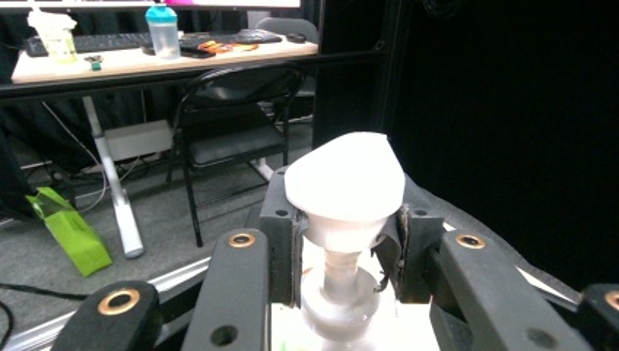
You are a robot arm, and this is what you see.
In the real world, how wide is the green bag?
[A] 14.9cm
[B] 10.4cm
[B] 10.4cm
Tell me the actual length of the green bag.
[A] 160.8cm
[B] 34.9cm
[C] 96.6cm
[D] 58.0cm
[B] 34.9cm
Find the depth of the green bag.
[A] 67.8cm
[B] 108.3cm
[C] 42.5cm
[B] 108.3cm
